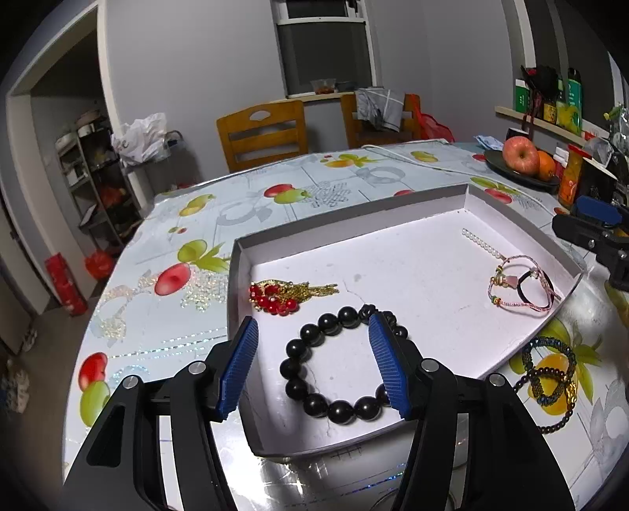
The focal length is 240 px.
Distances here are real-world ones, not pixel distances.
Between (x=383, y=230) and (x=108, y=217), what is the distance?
2.377 meters

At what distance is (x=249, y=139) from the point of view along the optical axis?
1013 mm

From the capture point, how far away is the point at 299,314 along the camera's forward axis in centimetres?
18.7

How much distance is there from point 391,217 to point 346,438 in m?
0.220

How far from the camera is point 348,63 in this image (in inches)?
40.34

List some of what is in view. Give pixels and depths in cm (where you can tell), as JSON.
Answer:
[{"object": "black hair tie", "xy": [519, 289]}, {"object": "white tray", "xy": [428, 198], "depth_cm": 25.7}, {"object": "pearl strip", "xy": [481, 243], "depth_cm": 21.8}, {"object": "black bead bracelet", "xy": [333, 361]}]

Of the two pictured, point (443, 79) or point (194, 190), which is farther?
point (443, 79)

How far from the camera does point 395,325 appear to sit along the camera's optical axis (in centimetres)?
15.8

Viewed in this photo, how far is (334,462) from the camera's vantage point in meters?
0.100

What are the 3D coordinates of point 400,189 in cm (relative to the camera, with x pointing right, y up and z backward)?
(13.4, 10.9, -34.9)

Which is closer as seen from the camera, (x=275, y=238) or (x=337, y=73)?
(x=275, y=238)

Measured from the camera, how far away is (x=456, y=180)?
0.363 m

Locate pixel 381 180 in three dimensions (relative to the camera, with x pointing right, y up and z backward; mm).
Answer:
(114, 135, -384)

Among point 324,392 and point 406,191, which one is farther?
point 406,191

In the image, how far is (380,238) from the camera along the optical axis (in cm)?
24.9

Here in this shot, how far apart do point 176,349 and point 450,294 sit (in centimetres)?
23.7

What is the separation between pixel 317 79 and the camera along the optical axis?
41.70 inches

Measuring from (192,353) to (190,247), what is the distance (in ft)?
0.565
